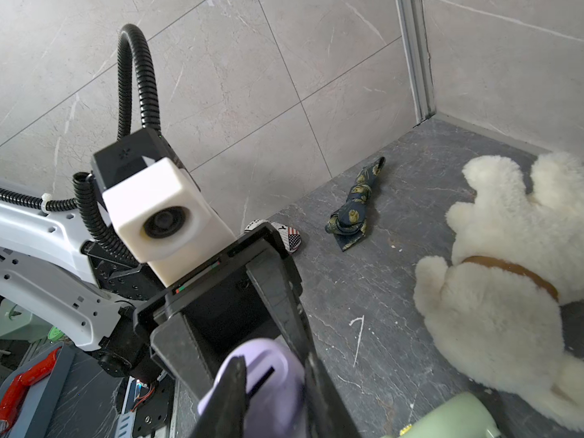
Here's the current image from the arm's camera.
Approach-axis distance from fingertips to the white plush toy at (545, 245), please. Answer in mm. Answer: 167
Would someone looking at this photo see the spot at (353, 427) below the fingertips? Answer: yes
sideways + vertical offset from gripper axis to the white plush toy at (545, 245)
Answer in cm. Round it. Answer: 26 to the right, 6 down
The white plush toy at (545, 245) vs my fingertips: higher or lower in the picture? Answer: higher
